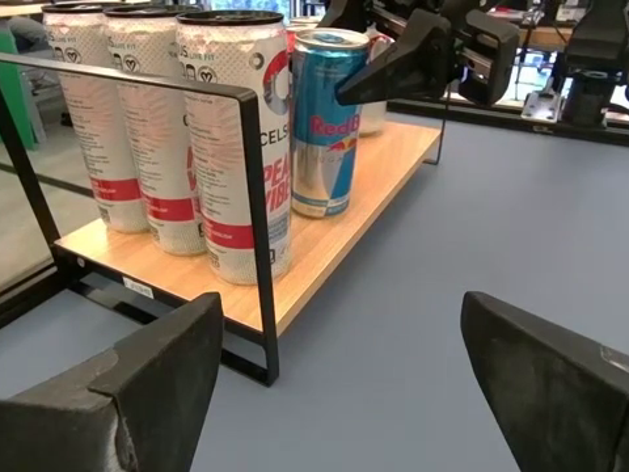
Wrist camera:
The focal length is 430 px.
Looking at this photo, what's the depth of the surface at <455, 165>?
608 mm

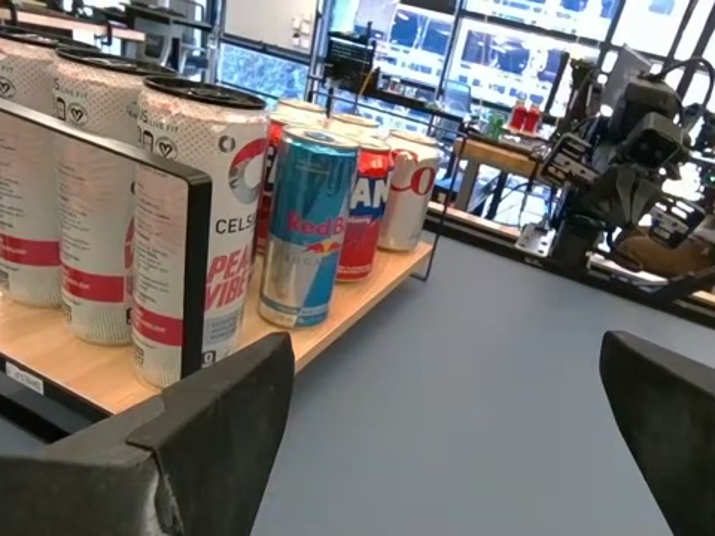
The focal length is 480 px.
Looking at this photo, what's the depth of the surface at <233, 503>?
79 mm

